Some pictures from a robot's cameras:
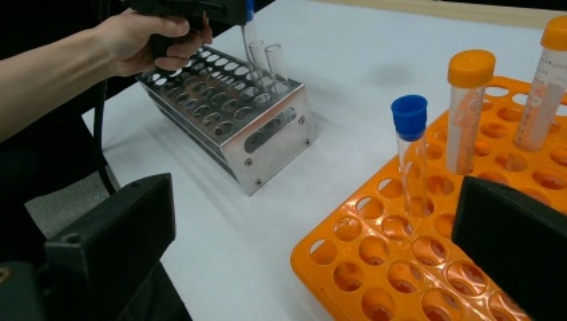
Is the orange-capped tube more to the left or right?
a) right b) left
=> a
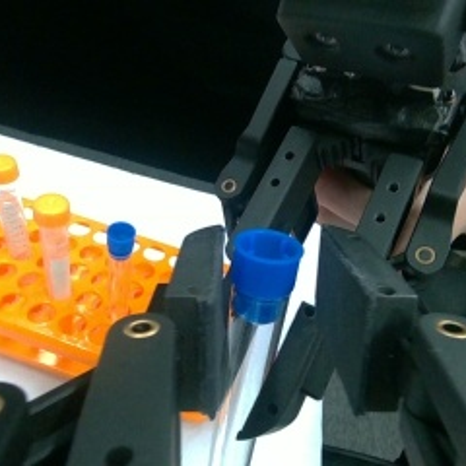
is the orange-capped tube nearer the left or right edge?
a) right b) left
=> b
